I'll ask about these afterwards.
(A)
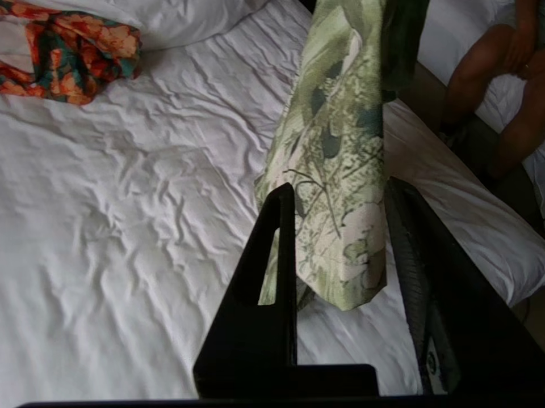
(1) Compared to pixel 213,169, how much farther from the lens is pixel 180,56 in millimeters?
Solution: Roughly 207 mm
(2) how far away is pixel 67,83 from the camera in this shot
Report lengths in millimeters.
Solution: Roughly 883 mm
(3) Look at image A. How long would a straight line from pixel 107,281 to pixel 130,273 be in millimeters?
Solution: Roughly 38 mm
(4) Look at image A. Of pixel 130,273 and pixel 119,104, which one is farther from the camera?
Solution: Pixel 119,104
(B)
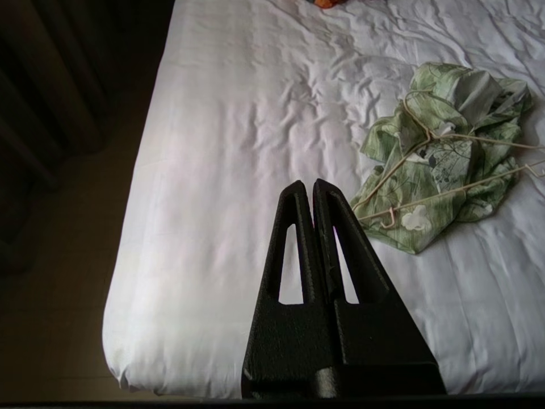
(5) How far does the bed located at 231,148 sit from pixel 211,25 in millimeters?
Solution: Roughly 425 mm
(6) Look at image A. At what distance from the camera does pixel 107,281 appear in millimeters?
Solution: Roughly 679 mm
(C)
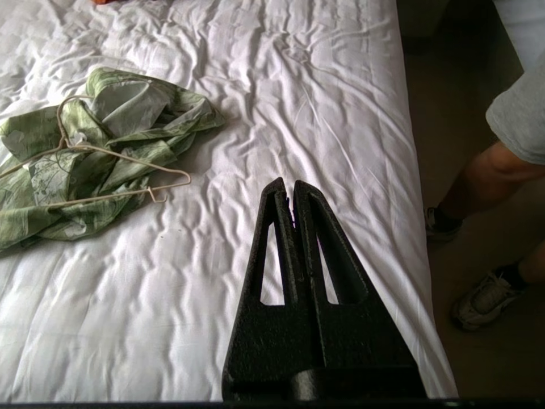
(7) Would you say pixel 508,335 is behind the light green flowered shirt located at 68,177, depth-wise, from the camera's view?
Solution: Yes
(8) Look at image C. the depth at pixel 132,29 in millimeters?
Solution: Roughly 891 mm
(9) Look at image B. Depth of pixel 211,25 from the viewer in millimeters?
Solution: Roughly 941 mm
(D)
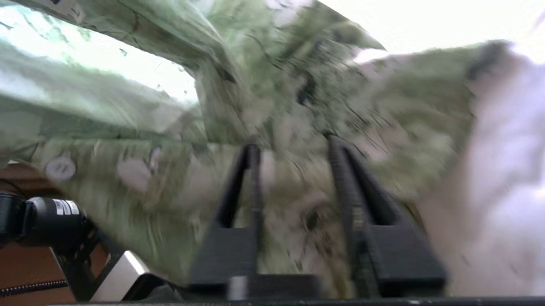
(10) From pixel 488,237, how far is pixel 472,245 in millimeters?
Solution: Roughly 14 mm
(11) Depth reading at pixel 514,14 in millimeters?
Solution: Roughly 232 mm
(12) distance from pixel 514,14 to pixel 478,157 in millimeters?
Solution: Roughly 127 mm
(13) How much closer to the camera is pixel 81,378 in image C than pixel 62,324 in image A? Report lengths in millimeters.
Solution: 160 mm
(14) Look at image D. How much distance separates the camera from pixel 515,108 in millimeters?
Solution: Roughly 221 mm
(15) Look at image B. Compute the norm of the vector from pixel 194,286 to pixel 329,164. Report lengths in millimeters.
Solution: Roughly 331 mm
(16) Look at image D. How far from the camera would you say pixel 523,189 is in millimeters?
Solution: Roughly 212 mm
